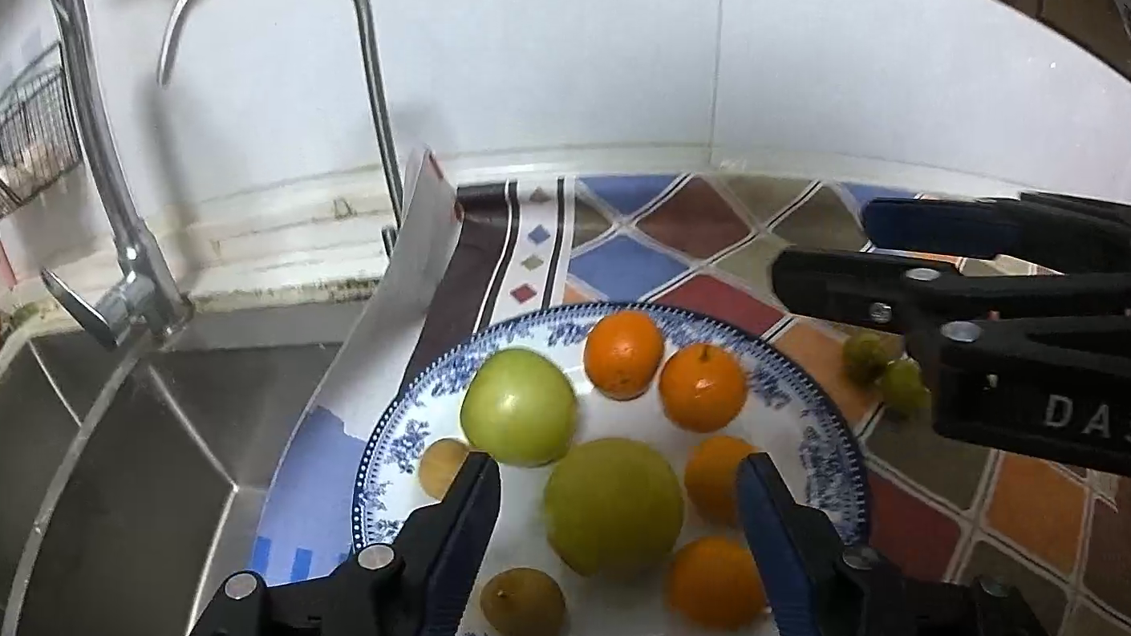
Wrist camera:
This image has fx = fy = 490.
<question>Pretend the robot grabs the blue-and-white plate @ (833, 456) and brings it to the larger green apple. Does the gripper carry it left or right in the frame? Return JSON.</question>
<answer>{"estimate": "left"}</answer>
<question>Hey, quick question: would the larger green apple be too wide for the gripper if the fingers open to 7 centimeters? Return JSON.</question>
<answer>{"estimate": false}</answer>
